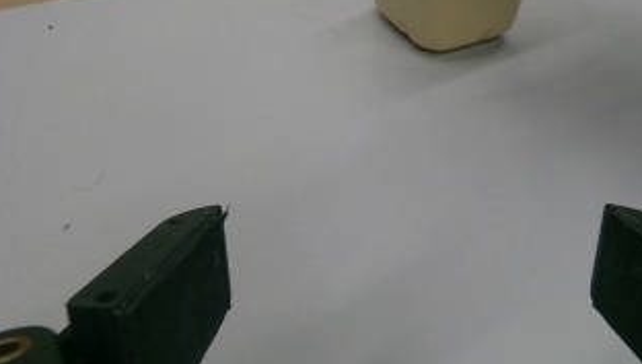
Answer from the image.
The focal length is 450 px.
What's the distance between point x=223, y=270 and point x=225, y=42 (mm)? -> 243
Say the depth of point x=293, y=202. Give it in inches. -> 8.4
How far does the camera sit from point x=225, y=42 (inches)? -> 12.1
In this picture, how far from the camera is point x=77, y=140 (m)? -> 0.243
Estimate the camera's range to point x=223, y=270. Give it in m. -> 0.094
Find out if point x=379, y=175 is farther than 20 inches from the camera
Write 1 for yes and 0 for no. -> 0
